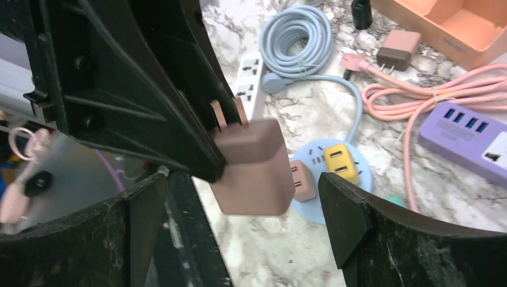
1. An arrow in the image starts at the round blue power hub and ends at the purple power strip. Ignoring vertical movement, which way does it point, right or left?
right
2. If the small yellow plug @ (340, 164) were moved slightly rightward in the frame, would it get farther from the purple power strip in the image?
no
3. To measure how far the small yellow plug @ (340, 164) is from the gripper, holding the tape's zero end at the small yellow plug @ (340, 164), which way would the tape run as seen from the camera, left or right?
left
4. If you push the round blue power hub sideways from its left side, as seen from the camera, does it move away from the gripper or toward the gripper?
away from the gripper
